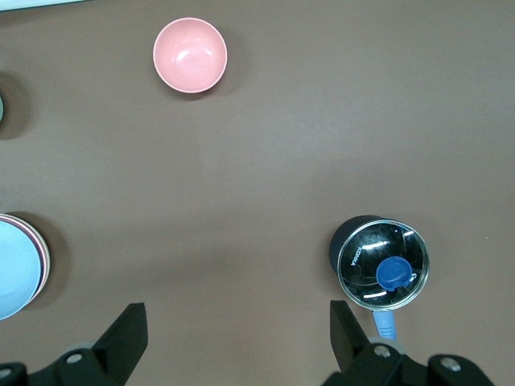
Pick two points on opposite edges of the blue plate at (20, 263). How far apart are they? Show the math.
Actual size ~ 15.5 cm
Edge pixels: (20, 230), (20, 310)
Apparent size = 310 - 230 = 80 px
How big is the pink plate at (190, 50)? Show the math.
Actual size ~ 13.6 cm
Edge pixels: (189, 18), (189, 92)
Apparent size = 92 - 18 = 74 px
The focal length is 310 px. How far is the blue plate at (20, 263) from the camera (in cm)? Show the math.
Distance = focal length * actual size / apparent size = 310 * 15.5 / 80 = 60.1 cm
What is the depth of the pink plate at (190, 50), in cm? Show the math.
Distance = focal length * actual size / apparent size = 310 * 13.6 / 74 = 57.0 cm
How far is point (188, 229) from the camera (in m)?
0.65
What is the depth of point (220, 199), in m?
0.64
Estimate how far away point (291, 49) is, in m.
0.62
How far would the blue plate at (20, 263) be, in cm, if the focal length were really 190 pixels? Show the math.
Distance = focal length * actual size / apparent size = 190 * 15.5 / 80 = 36.8 cm
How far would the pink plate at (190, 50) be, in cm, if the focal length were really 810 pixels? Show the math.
Distance = focal length * actual size / apparent size = 810 * 13.6 / 74 = 148.9 cm
